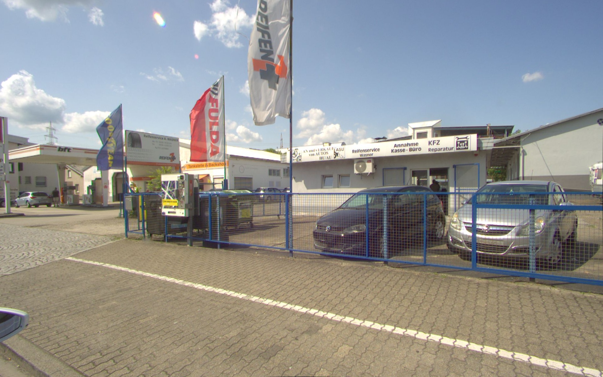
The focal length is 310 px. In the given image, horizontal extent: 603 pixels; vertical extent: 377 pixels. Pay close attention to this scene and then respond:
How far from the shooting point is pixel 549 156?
87.6 ft

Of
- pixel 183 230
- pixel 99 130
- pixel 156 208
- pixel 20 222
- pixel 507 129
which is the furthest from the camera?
pixel 507 129

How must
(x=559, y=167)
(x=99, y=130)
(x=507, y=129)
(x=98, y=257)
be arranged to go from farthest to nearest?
1. (x=507, y=129)
2. (x=559, y=167)
3. (x=99, y=130)
4. (x=98, y=257)

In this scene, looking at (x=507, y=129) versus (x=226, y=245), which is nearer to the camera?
(x=226, y=245)

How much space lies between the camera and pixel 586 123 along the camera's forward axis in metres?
25.4

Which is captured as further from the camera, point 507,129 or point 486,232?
point 507,129

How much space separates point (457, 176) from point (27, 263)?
14152 millimetres

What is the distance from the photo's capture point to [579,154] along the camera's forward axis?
25.7 meters

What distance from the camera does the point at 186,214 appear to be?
24.8 feet

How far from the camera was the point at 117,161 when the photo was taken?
675 inches

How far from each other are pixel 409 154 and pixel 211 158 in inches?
334

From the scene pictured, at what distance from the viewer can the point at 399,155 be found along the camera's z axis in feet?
44.7

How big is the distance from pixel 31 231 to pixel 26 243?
3.54 m

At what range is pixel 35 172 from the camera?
159 ft

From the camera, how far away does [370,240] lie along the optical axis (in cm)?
545

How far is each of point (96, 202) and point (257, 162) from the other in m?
15.6

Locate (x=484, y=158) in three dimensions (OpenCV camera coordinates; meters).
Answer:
(7.44, -1.41, 12.56)

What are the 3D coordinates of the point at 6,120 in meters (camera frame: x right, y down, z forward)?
(-19.13, -4.59, 19.99)

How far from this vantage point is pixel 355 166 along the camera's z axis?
14.9 m

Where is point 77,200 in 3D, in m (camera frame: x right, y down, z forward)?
(-22.68, 0.59, 31.14)

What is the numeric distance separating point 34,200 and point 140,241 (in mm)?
29006

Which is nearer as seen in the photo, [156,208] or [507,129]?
[156,208]

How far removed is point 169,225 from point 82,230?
17.2 ft
